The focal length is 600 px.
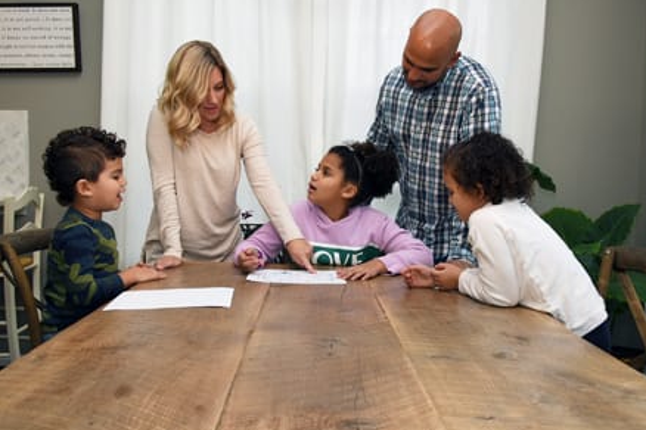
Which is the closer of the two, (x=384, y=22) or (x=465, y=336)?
(x=465, y=336)

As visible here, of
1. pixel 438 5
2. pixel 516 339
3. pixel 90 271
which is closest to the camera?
pixel 516 339

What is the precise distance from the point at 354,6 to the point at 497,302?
6.67 feet

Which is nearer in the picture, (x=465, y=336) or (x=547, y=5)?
(x=465, y=336)

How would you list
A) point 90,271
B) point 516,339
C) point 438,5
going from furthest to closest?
point 438,5 > point 90,271 > point 516,339

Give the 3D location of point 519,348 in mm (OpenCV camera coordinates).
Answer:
(316, 214, 956)

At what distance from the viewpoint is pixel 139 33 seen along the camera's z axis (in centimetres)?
294

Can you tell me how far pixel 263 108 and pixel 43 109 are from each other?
120cm

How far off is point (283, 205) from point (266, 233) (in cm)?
12

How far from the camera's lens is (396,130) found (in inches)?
80.8

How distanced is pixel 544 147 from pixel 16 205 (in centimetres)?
258

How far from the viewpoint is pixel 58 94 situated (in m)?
3.14

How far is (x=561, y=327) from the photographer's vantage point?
1.11m

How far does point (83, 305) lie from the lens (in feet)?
4.70

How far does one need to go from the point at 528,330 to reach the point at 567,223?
1.62m

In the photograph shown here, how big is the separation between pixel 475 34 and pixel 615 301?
1.39m

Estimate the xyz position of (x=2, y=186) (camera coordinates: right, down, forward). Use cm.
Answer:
(-172, -15, 321)

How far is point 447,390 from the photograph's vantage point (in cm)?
75

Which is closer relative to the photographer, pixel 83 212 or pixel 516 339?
pixel 516 339

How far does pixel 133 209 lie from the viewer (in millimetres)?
2965

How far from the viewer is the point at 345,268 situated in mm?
1694

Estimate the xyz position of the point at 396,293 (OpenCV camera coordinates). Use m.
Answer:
(0.17, 0.18, 1.37)

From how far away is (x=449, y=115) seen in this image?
1.87 metres
